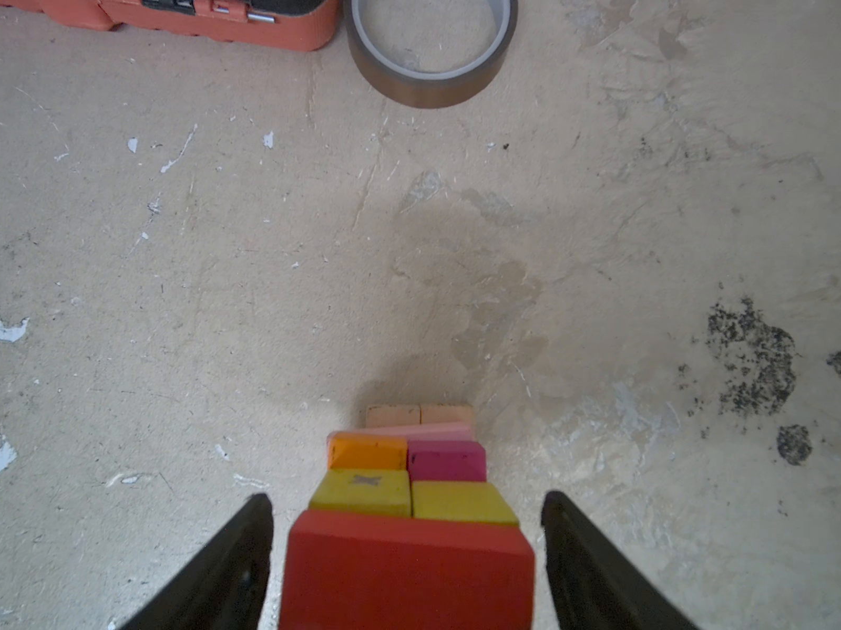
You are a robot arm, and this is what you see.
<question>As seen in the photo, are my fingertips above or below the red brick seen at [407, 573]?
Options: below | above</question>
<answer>above</answer>
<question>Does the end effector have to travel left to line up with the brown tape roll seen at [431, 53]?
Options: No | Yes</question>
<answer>No</answer>
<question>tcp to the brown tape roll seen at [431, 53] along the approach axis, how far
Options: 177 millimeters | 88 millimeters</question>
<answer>177 millimeters</answer>
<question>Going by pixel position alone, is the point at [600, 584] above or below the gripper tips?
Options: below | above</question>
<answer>below</answer>
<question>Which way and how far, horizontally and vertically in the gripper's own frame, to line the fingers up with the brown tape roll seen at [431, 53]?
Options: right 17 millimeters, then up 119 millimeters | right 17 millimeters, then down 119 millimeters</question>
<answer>right 17 millimeters, then up 119 millimeters</answer>
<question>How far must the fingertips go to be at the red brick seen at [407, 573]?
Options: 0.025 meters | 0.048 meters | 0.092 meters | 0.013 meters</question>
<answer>0.013 meters</answer>
